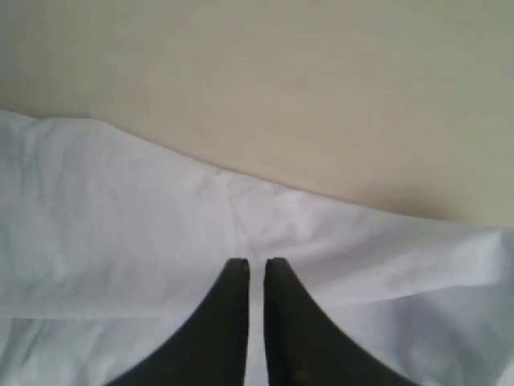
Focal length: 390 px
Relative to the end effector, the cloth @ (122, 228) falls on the left.
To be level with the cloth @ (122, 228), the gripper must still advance 148 mm.
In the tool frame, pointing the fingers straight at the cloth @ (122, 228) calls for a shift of 91 mm left and 58 mm down.
